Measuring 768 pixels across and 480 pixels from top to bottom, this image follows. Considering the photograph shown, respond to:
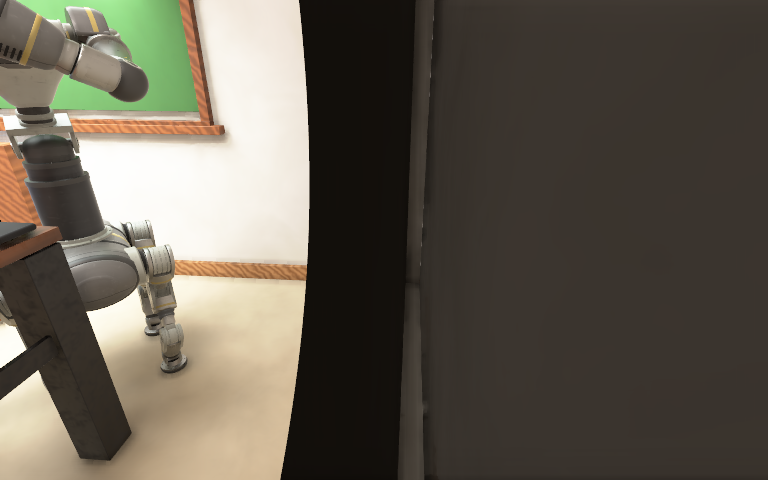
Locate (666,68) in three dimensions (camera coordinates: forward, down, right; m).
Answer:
(0.112, -0.051, 0.084)

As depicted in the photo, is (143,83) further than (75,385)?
No

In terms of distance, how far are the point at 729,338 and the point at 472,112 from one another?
0.428 meters

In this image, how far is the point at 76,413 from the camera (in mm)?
1089

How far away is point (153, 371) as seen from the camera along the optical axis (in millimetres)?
1516

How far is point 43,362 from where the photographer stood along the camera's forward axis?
955mm

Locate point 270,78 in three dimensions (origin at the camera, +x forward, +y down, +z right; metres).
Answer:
(1.772, -0.760, -0.534)

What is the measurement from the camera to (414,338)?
171.7 cm

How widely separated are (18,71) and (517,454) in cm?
138.3

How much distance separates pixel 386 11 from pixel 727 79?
0.280ft

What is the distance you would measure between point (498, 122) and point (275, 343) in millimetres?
1575

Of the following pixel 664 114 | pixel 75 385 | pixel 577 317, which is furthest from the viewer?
pixel 75 385

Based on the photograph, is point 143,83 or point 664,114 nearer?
point 664,114

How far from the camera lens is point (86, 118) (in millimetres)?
1914

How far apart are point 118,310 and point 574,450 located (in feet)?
7.411

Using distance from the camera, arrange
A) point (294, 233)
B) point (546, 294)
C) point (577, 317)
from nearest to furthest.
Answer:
point (577, 317), point (546, 294), point (294, 233)

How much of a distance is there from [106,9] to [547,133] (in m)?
2.202

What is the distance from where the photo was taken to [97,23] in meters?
1.016

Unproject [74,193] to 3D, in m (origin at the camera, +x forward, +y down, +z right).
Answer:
(1.196, -0.148, -0.983)

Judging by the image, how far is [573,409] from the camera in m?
0.165

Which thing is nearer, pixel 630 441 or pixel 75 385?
pixel 630 441

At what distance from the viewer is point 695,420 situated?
9.6 centimetres

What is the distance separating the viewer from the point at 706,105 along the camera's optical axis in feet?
0.316
